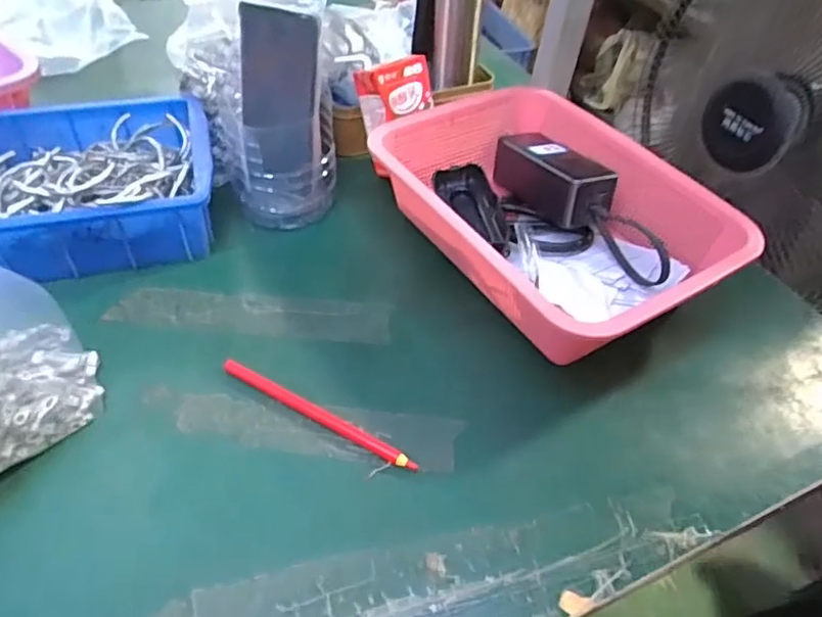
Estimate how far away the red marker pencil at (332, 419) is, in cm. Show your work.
Edges: (224, 362), (418, 471)
Actual size parallel to the image plane ≈ 16.1 cm
Apparent size = √((418 - 224)² + (471 - 362)²) = 223 px
Focal length ≈ 610 px
Depth = focal length × actual size / apparent size = 610 × 16.1 / 223 = 44.0 cm
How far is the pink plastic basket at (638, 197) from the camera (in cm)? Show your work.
Edges: (369, 135), (764, 245)
Actual size parallel to the image plane ≈ 37.0 cm
Apparent size = √((764 - 369)² + (245 - 135)²) = 410 px
Depth = focal length × actual size / apparent size = 610 × 37.0 / 410 = 55.0 cm
